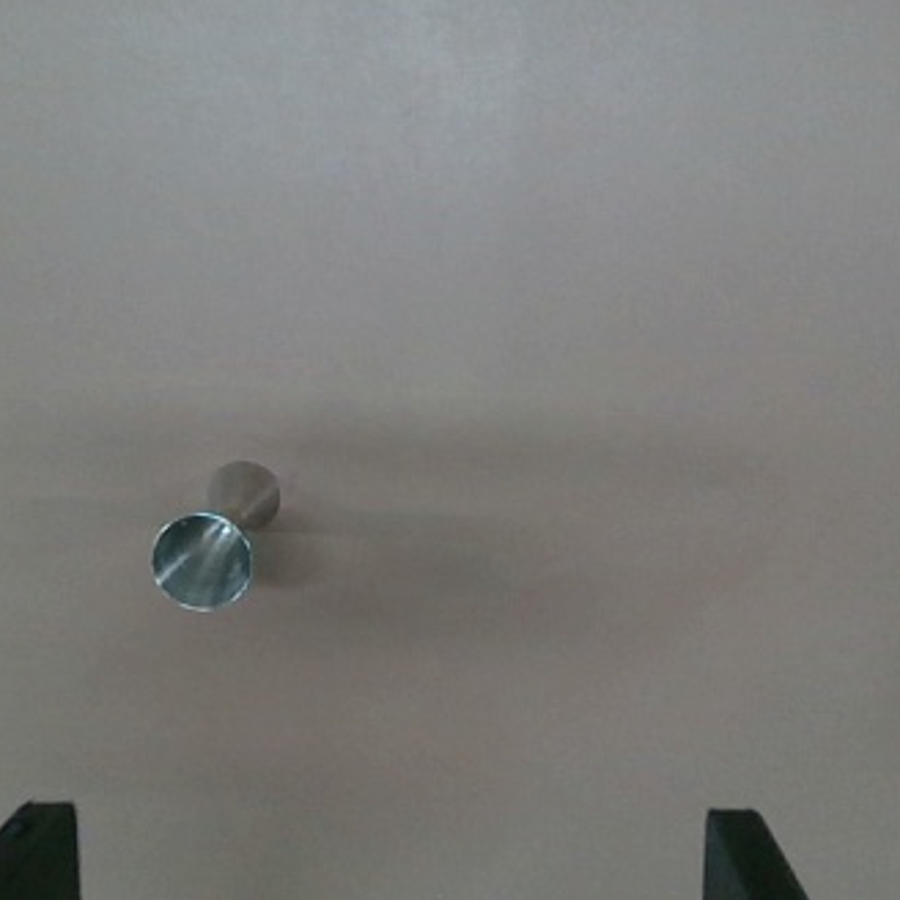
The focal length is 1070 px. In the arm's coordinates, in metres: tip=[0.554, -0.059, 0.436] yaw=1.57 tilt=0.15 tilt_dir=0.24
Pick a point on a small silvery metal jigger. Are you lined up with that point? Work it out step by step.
Small silvery metal jigger: pixel (201, 561)
Spot straight below the gripper: (417, 355)
Gap right in the image ≈ -0.104 m
Gap up in the image ≈ -0.078 m
Image right, in the arm's axes = (cos(yaw), sin(yaw)) = (cos(1.57), sin(1.57)) = (0.001, 1.000)
Image up, in the arm's axes = (-sin(yaw), cos(yaw)) = (-1.000, 0.001)
Move = gap right × image right + gap up × image up = -0.104 × (0.001, 1.000) + (-0.078) × (-1.000, 0.001) = (0.078, -0.104) m
New position = tip + move = (0.554, -0.059) + (0.078, -0.104) = (0.632, -0.163) m
Distance to move = √(0.078² + (-0.104)²) = 0.130 m
Lined up (within 0.02 m)? 0.130 ≥ 0.02, so no
